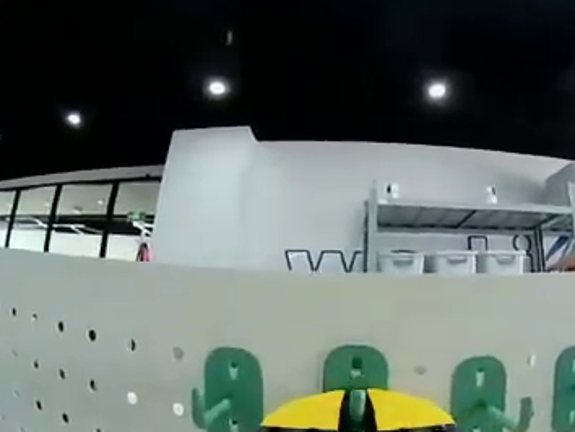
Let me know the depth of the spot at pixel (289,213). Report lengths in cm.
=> 268.4 cm
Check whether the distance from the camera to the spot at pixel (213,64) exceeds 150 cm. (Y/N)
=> Y
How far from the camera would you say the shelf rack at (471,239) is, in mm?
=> 2411 mm
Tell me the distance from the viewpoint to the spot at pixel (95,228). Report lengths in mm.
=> 3575 mm
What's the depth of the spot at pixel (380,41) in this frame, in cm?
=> 215.8 cm
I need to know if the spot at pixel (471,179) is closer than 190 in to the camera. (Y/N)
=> Y
